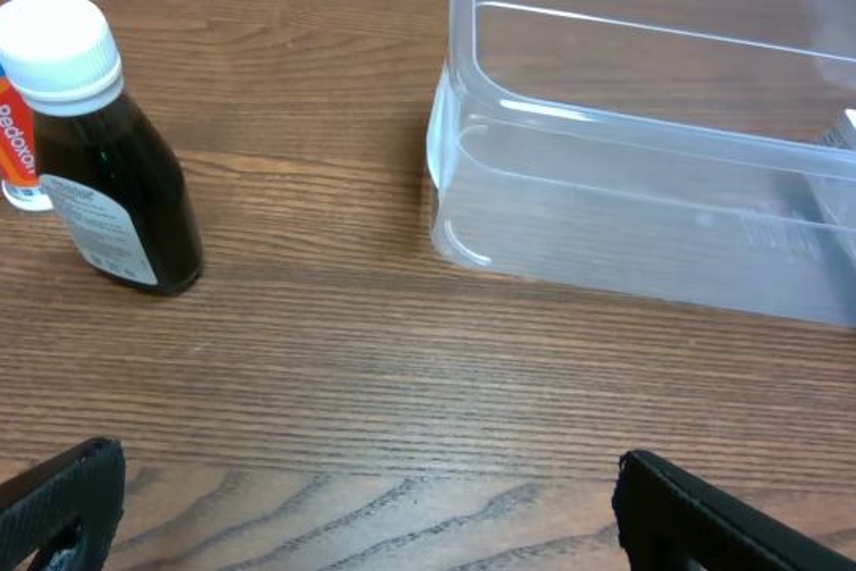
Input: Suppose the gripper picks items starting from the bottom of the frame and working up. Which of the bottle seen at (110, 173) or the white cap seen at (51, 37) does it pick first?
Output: the bottle
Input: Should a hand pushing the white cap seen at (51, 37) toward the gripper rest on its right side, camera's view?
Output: no
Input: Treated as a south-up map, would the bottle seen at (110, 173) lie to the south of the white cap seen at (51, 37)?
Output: no
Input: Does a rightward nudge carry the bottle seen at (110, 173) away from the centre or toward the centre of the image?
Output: toward the centre
